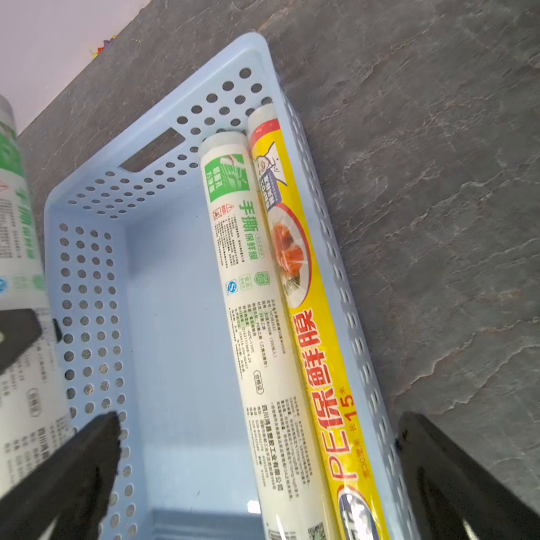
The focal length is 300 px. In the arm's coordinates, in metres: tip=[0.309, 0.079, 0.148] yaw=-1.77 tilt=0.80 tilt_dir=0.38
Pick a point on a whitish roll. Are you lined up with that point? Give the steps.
Whitish roll: pixel (251, 304)
Where the gripper would land if lowered straight down: (337, 384)
Gap right in the picture ≈ -0.054 m
Gap up in the picture ≈ 0.044 m
Picture right, in the arm's axes = (cos(yaw), sin(yaw)) = (cos(-1.77), sin(-1.77)) = (-0.198, -0.980)
Picture up, in the arm's axes = (-sin(yaw), cos(yaw)) = (0.980, -0.198)
Move = gap right × picture right + gap up × picture up = -0.054 × (-0.198, -0.980) + 0.044 × (0.980, -0.198) = (0.054, 0.044) m
Goal = tip + move = (0.309, 0.079) + (0.054, 0.044) = (0.363, 0.123) m
Distance to move = √(0.054² + 0.044²) = 0.070 m
Lined up (within 0.02 m)? 0.070 ≥ 0.02, so no
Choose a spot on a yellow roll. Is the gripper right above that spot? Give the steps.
Yellow roll: pixel (312, 350)
Where the gripper would land if lowered straight down: (337, 384)
Gap right in the picture ≈ -0.014 m
Gap up in the picture ≈ 0.018 m
Picture right, in the arm's axes = (cos(yaw), sin(yaw)) = (cos(-1.77), sin(-1.77)) = (-0.198, -0.980)
Picture up, in the arm's axes = (-sin(yaw), cos(yaw)) = (0.980, -0.198)
Move = gap right × picture right + gap up × picture up = -0.014 × (-0.198, -0.980) + 0.018 × (0.980, -0.198) = (0.020, 0.010) m
Goal = tip + move = (0.309, 0.079) + (0.020, 0.010) = (0.329, 0.089) m
Distance to move = √(0.020² + 0.010²) = 0.022 m
Lined up (within 0.02 m)? 0.022 ≥ 0.02, so no
